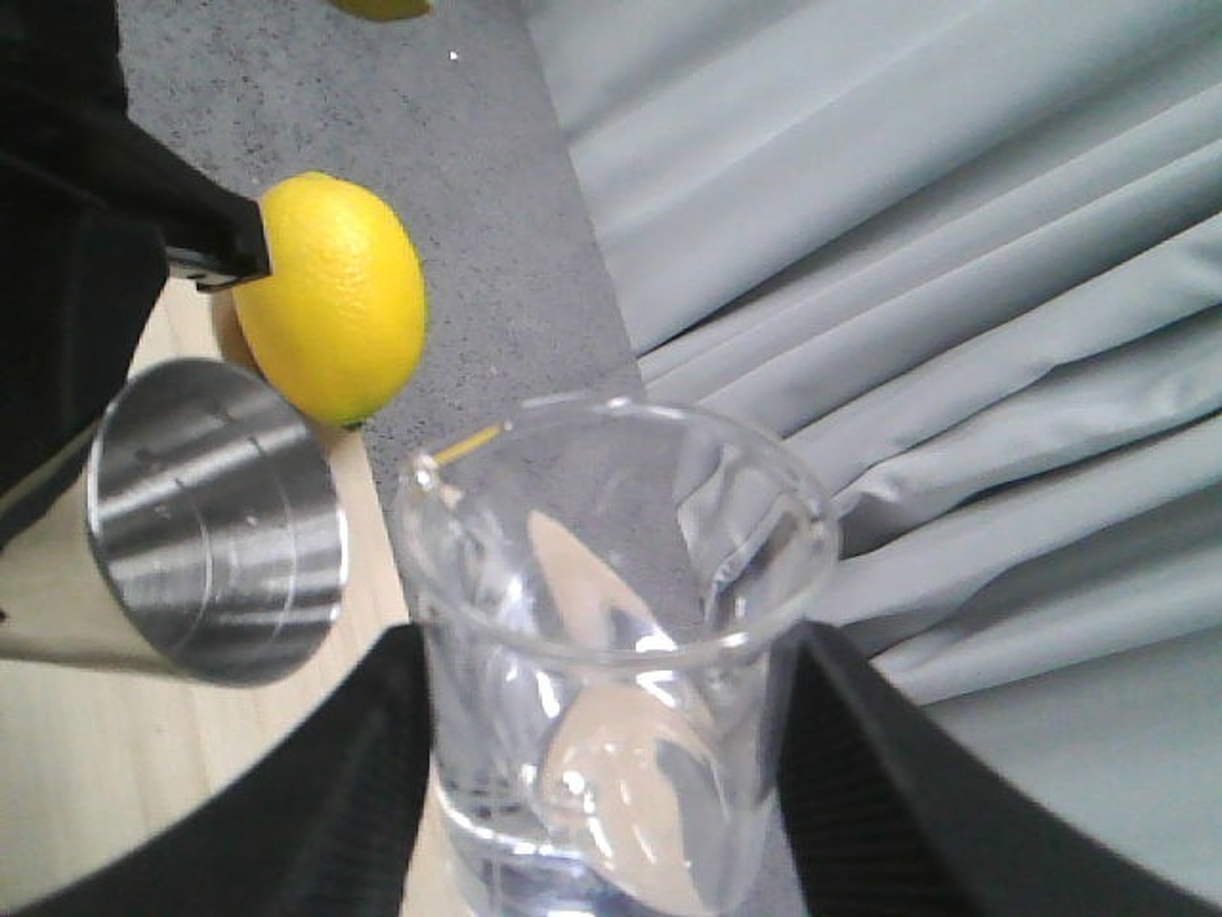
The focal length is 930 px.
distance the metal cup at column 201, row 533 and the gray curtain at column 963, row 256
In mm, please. 530
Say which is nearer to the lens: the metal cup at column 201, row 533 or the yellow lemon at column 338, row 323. metal cup
